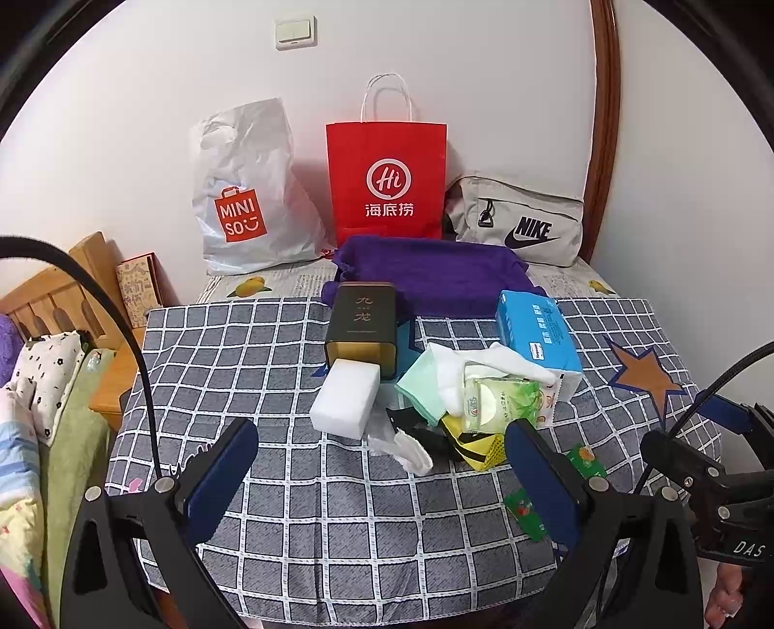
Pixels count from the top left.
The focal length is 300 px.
I need the 3D location of the blue tissue pack in the camera's coordinate frame (x right, y up, z backward). What is it in mm? Answer: (190, 18, -345)
